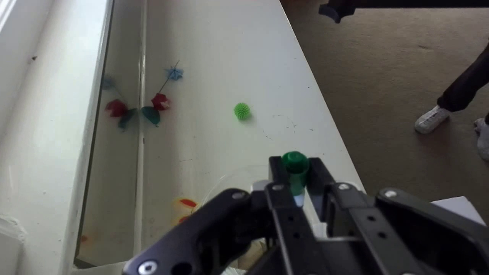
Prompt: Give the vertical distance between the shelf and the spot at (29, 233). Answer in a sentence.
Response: Relative to the shelf, the height of the spot at (29, 233) is 0.288 m.

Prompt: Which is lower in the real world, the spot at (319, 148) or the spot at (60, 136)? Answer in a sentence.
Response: Of the spot at (319, 148) and the spot at (60, 136), the spot at (319, 148) is lower.

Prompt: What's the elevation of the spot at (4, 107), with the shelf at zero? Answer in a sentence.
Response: The spot at (4, 107) is 0.293 m above the shelf.

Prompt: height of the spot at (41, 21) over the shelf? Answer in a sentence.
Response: Measured up from the shelf, the spot at (41, 21) is at 0.289 m.

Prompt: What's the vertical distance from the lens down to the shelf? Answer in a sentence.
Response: The camera is 0.524 m above the shelf.

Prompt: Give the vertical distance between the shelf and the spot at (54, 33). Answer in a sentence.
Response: The spot at (54, 33) is 0.284 m above the shelf.

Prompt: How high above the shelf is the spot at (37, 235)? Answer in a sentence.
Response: Measured up from the shelf, the spot at (37, 235) is at 0.288 m.

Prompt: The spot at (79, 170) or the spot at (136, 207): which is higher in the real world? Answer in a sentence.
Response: The one that's higher is the spot at (79, 170).

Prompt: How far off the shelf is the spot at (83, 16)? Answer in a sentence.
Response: Relative to the shelf, the height of the spot at (83, 16) is 0.283 m.

